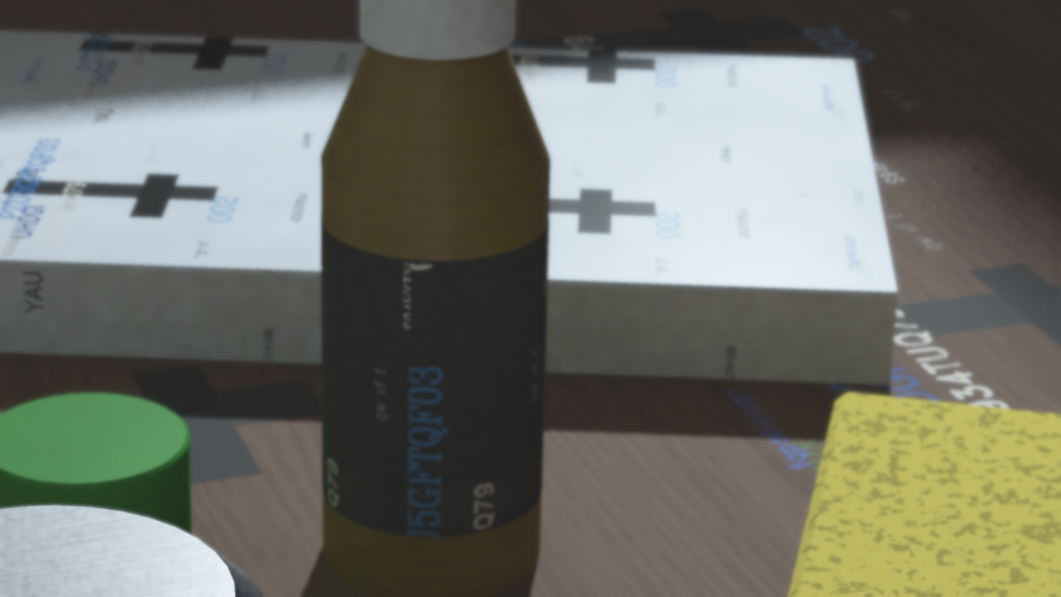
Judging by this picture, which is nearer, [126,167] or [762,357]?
[762,357]

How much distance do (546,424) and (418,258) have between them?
0.379 ft

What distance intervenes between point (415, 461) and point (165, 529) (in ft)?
0.804

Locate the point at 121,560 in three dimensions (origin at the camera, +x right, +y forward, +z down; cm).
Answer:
(-4.7, 34.4, 3.0)

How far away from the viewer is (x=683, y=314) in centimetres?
70.4

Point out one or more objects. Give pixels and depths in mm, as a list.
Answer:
- bottle (433, 307): 582 mm

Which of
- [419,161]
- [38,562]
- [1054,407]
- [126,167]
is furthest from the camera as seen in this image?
[126,167]

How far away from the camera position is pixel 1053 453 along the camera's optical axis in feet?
1.935

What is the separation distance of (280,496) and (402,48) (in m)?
0.124

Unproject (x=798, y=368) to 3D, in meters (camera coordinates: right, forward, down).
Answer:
(0.063, 0.708, 0.017)

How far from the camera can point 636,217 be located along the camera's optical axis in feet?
2.425

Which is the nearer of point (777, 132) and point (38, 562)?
point (38, 562)

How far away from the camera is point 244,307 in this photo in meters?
0.707

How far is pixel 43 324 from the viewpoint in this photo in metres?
0.711

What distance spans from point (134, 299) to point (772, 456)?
0.510 feet

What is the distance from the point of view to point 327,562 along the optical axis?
621mm

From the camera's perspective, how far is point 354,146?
0.579 metres

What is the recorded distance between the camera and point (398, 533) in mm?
603
